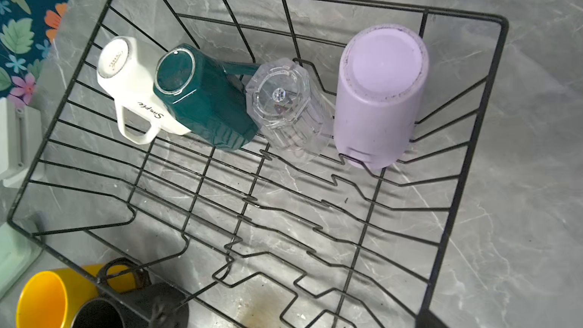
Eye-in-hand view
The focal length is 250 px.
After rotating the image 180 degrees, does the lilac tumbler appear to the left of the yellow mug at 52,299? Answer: yes
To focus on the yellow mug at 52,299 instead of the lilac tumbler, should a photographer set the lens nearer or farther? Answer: farther
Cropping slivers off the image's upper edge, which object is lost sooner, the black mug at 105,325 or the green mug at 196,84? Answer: the green mug
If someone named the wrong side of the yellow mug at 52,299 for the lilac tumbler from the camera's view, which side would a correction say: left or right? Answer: right
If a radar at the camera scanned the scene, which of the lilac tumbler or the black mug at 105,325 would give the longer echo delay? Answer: the black mug
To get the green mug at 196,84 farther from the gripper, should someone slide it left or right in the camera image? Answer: left
